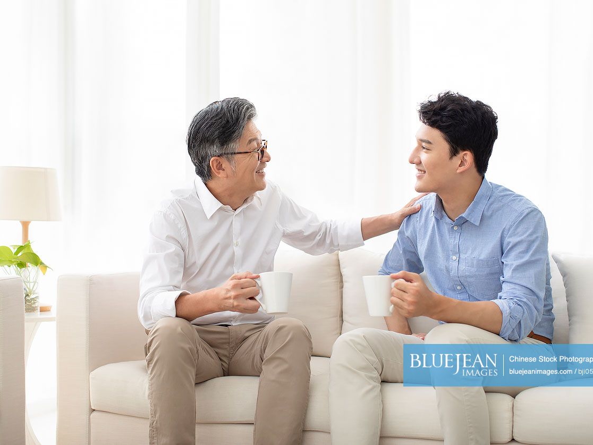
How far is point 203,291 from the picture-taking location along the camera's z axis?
1677mm

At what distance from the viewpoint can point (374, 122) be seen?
2756 millimetres

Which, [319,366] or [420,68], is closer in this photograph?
[319,366]

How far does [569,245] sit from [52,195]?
94.5 inches

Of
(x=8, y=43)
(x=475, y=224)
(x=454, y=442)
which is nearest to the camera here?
(x=454, y=442)

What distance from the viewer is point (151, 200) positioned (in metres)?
3.15

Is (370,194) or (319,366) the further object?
(370,194)

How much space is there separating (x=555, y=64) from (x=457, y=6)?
0.53 m

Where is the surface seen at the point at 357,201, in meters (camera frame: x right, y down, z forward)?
(0.30, -0.10, 2.75)

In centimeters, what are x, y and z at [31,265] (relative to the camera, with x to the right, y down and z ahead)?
(-119, 19, 251)

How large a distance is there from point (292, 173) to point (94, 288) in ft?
4.00

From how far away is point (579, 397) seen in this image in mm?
1552

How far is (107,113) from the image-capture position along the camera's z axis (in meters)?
3.18

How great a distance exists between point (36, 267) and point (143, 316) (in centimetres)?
102

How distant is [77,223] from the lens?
10.5 ft

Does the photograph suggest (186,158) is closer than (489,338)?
No

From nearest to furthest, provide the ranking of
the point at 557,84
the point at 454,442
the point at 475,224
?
the point at 454,442, the point at 475,224, the point at 557,84

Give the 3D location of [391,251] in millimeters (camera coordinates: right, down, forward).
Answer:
(343, 106, 2037)

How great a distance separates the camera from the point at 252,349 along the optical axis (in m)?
1.79

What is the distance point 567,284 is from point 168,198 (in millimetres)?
1415

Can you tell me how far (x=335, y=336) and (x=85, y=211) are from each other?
1729 millimetres

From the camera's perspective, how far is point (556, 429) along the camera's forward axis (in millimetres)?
1518

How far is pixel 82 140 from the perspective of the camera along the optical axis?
10.5 ft
